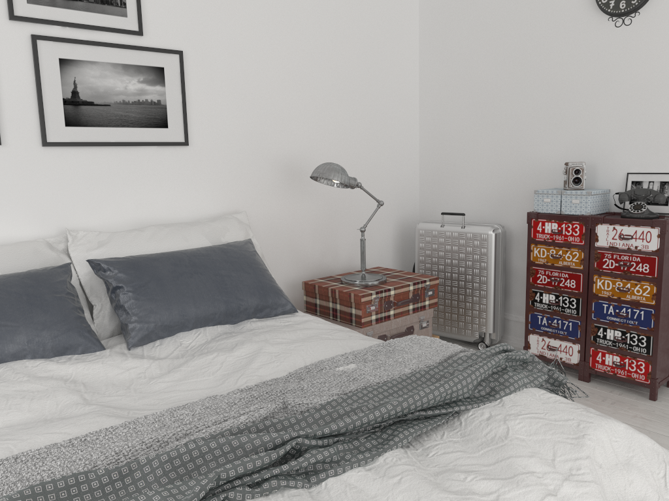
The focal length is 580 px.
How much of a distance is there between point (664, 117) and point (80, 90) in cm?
293

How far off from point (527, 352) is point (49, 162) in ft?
7.26

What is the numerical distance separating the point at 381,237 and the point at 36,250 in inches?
91.1

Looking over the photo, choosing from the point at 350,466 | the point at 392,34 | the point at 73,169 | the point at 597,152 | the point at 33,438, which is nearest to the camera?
the point at 350,466

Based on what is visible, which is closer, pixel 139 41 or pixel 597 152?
pixel 139 41

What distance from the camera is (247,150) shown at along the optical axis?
3341mm

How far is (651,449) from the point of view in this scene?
1.63 metres

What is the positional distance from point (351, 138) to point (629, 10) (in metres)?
1.73

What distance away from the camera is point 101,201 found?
283 cm

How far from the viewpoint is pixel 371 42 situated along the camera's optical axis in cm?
389

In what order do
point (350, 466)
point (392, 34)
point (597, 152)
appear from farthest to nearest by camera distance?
point (392, 34) → point (597, 152) → point (350, 466)

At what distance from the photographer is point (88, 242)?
2643mm

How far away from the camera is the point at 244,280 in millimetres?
2656

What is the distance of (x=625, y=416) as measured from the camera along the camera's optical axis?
2.81 metres

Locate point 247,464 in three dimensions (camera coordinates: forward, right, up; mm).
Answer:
(1296, -195, -479)

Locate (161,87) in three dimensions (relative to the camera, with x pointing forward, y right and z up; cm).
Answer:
(296, -89, 83)

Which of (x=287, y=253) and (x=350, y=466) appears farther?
(x=287, y=253)

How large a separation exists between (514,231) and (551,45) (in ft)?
3.79

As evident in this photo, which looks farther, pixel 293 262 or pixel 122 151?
pixel 293 262

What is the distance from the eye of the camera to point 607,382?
10.6 ft

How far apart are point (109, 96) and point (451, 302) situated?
2.42 m

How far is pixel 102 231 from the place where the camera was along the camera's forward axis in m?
2.85

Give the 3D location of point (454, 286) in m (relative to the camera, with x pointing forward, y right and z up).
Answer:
(3.85, 0.80, -0.24)
